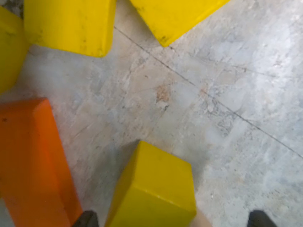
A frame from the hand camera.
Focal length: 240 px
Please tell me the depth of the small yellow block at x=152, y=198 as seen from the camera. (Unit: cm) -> roughly 9.8 centimetres
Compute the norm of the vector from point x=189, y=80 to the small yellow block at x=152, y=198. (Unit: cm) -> roughly 4.8 centimetres
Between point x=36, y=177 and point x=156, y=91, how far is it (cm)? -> roughly 6.5 centimetres
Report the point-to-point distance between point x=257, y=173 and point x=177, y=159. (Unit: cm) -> roughly 4.3 centimetres
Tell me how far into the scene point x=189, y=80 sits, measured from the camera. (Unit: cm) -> roughly 10.6 centimetres
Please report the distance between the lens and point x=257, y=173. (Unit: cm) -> roughly 12.5 centimetres
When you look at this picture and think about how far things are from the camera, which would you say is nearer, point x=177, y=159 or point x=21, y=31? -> point x=21, y=31
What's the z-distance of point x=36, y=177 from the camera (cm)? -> roughly 11.7 centimetres
